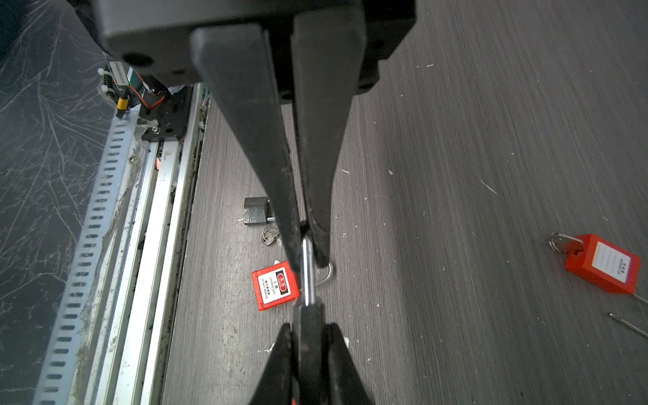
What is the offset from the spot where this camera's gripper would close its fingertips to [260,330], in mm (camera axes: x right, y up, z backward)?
(-53, -79, -155)

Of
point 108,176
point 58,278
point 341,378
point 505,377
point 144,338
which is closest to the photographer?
point 341,378

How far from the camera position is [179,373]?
242 millimetres

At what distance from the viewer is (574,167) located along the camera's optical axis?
27.7 centimetres

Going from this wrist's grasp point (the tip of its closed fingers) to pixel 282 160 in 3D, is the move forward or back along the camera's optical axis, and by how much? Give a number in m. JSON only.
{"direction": "back", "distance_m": 0.022}

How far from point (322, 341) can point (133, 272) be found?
0.986 ft

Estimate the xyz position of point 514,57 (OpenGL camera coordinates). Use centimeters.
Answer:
(30.0, 20.1, -33.1)

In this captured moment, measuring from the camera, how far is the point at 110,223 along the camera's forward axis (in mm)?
293

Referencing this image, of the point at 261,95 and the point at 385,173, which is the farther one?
the point at 385,173

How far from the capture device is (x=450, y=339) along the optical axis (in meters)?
0.23

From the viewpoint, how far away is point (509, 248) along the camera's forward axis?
0.26m

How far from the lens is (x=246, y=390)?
0.765ft

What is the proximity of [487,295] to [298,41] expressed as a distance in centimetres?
29.8

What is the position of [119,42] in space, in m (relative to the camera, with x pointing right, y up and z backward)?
(-0.049, 0.040, -0.059)

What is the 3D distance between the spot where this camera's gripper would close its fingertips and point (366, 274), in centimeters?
17.8

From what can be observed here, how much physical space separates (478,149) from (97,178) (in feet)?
1.68

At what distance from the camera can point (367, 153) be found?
30.3 cm

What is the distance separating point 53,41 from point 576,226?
826 millimetres

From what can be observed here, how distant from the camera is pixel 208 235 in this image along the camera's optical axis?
0.28 m

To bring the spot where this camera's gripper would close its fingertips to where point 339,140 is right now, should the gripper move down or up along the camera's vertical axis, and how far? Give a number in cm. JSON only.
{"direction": "up", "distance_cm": 6.9}

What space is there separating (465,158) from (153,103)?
1.442ft

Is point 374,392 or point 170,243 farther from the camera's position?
point 170,243

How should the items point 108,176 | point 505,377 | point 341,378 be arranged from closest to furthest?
point 341,378 → point 505,377 → point 108,176

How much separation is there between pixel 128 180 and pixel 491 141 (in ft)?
1.59

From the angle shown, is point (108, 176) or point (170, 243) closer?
point (170, 243)

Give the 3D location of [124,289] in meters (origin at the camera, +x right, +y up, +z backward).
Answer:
(-0.219, -0.094, -0.270)

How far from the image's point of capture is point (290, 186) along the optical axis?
7.7cm
